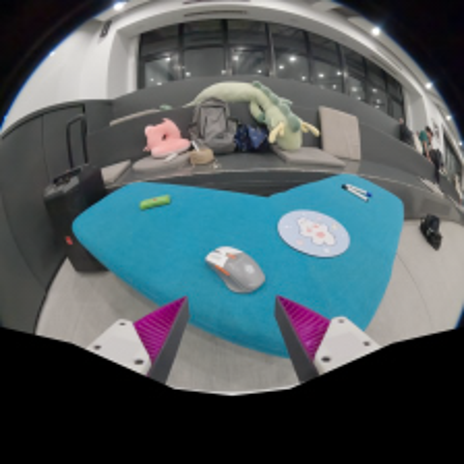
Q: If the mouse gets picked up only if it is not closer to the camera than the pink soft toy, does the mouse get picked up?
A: No.
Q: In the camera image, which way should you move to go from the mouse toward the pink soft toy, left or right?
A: Left.
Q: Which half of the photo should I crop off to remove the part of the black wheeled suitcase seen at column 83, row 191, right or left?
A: Left.
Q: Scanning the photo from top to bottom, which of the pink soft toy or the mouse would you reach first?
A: The pink soft toy.
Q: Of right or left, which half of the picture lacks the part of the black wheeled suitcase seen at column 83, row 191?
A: Right.
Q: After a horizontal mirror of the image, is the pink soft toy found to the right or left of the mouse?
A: Right.
